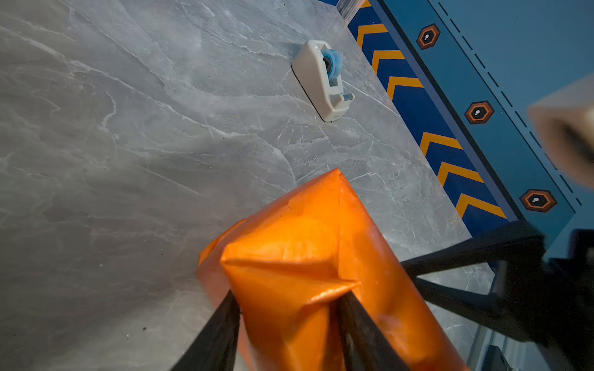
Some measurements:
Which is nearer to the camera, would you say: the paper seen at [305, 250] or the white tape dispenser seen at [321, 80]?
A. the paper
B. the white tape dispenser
A. the paper
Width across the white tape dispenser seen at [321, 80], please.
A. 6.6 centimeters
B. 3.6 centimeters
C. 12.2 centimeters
A. 6.6 centimeters
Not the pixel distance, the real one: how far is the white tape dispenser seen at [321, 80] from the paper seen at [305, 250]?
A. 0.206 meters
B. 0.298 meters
B. 0.298 meters
